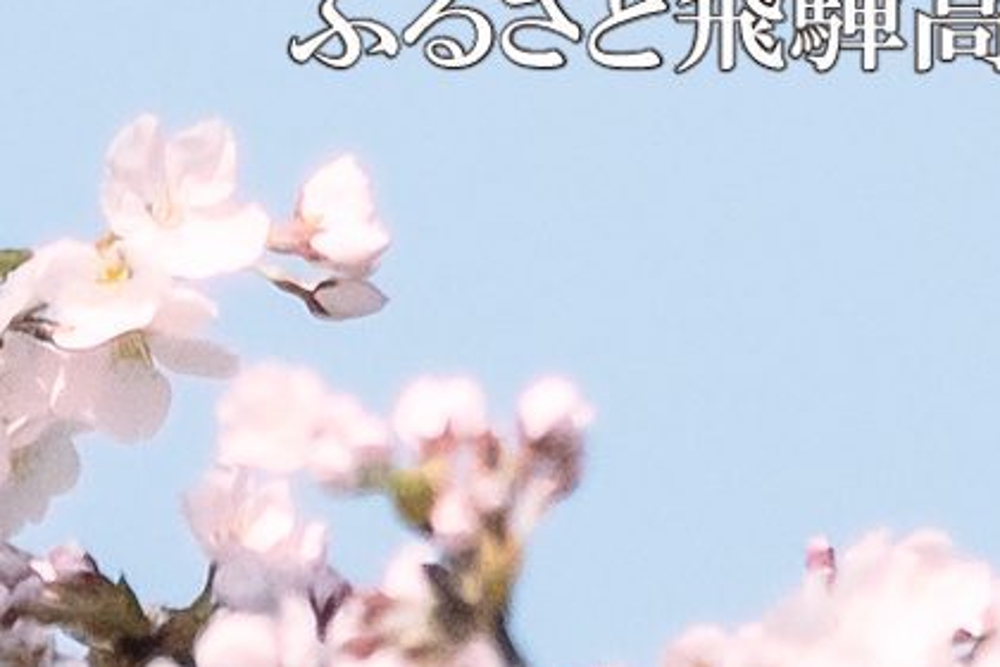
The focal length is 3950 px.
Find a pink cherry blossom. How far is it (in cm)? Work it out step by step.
Location: (182, 198)
Edges: (117, 134), (246, 267)
Span in the image = √((246 − 117)² + (267 − 134)²) = 185 px
Physical span ≈ 3.4 cm
Depth = focal length × physical span / span in the image = 3950 × 3.4 / 185 = 72.6 cm
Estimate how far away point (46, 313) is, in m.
0.74
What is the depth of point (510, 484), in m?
0.65
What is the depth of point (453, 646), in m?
0.63
